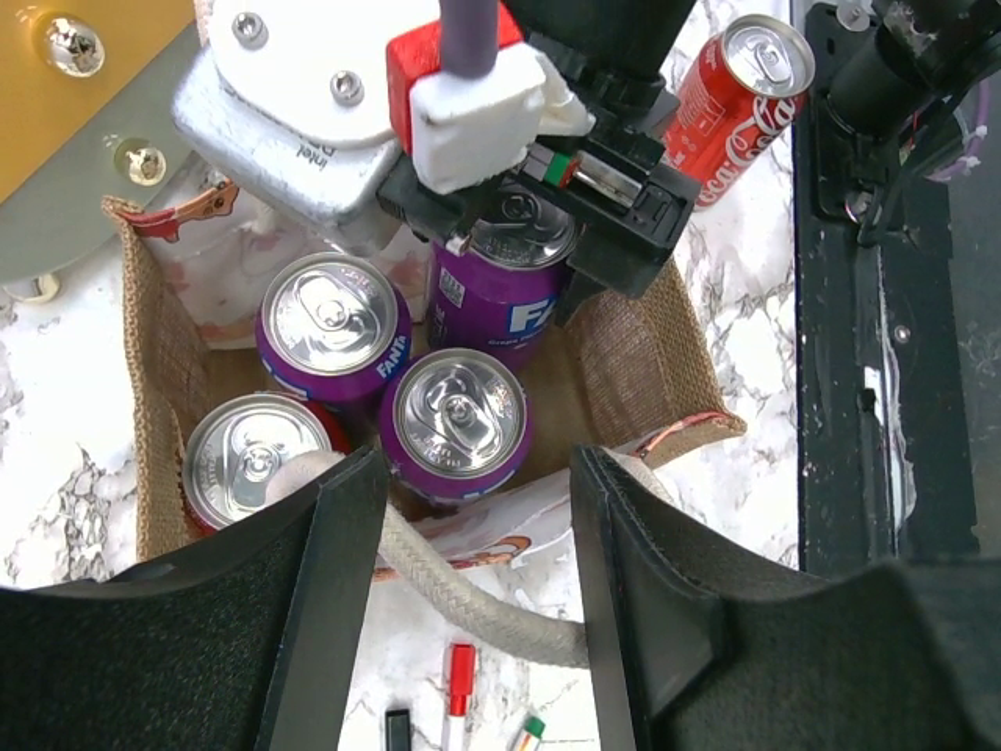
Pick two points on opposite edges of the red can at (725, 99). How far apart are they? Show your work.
Actual span: about 6.1 cm
Endpoints: (692, 68), (770, 142)
Apparent span = sqrt((770 - 692)^2 + (142 - 68)^2) = 108 px
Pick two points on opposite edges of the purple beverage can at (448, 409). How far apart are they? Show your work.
Actual span: about 6.1 cm
Endpoints: (422, 357), (489, 491)
Apparent span = sqrt((489 - 422)^2 + (491 - 357)^2) = 150 px
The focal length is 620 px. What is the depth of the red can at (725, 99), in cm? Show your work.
Distance from the camera = focal length * actual span / apparent span = 620 * 6.1 / 108 = 35.0 cm
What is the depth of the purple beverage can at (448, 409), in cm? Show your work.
Distance from the camera = focal length * actual span / apparent span = 620 * 6.1 / 150 = 25.2 cm
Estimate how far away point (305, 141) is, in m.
0.102
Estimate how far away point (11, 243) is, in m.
0.276
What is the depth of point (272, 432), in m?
0.232
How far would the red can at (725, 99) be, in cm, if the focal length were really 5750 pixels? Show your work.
Distance from the camera = focal length * actual span / apparent span = 5750 * 6.1 / 108 = 324.8 cm
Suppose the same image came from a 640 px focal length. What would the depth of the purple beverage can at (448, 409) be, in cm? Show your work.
Distance from the camera = focal length * actual span / apparent span = 640 * 6.1 / 150 = 26.0 cm
